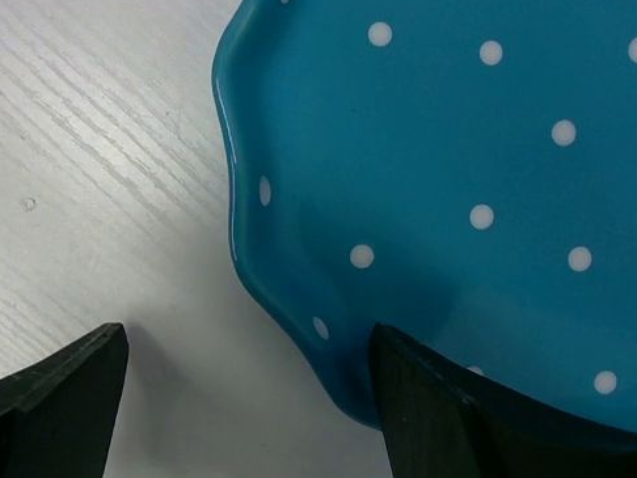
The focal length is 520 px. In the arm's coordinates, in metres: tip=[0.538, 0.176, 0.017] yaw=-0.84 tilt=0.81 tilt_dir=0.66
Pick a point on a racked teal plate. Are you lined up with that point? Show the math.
Racked teal plate: at (446, 119)
Spot straight below the gripper: (243, 330)
Gap right in the picture ≈ 0.059 m
Gap up in the picture ≈ 0.061 m
Picture right, in the arm's axes = (cos(yaw), sin(yaw)) = (cos(-0.84), sin(-0.84)) = (0.667, -0.745)
Picture up, in the arm's axes = (-sin(yaw), cos(yaw)) = (0.745, 0.667)
Move = gap right · picture right + gap up · picture up = 0.059 · (0.667, -0.745) + 0.061 · (0.745, 0.667) = (0.085, -0.003) m
New position = tip + move = (0.538, 0.176) + (0.085, -0.003) = (0.623, 0.173) m
Distance to move = √(0.085² + (-0.003)²) = 0.085 m
Lined up (within 0.02 m)? 0.085 ≥ 0.02, so no
